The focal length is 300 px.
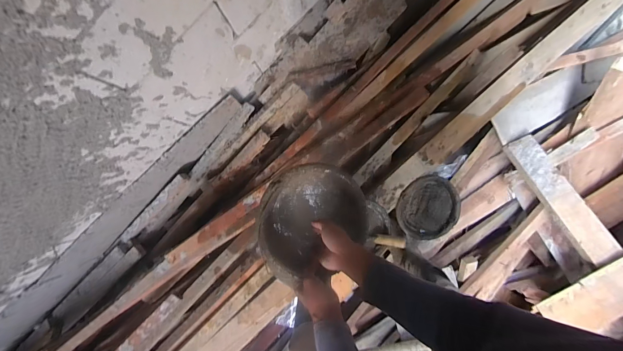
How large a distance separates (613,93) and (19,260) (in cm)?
223.0

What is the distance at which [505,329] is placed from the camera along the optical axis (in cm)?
38.3

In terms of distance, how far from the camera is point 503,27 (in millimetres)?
1317

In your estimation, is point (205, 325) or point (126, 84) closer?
point (126, 84)

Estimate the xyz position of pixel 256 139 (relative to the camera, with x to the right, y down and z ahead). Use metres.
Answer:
(-0.230, -0.151, 1.245)

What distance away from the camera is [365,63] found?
4.327 ft

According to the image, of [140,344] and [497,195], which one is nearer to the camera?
[140,344]

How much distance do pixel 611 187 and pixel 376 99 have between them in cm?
112.0

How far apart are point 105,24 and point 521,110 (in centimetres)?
149.6

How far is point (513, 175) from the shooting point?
4.252ft

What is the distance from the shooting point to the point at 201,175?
4.416 ft

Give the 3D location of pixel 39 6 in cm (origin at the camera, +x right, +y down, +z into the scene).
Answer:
(-40.2, -24.8, 43.9)

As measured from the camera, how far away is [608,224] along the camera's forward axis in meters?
1.296

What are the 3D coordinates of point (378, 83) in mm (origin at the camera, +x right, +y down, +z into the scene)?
(278, -385, 1244)

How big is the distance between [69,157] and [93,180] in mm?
164

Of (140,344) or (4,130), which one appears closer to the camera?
(4,130)

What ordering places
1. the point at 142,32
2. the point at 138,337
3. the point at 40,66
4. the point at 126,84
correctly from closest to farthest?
the point at 40,66 → the point at 142,32 → the point at 126,84 → the point at 138,337

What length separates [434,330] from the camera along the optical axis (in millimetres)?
460

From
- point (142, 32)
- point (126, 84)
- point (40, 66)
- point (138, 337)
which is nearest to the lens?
point (40, 66)

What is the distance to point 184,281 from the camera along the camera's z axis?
1.234 m

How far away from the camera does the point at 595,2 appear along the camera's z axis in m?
1.264

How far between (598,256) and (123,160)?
1686mm

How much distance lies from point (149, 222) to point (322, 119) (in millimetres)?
904
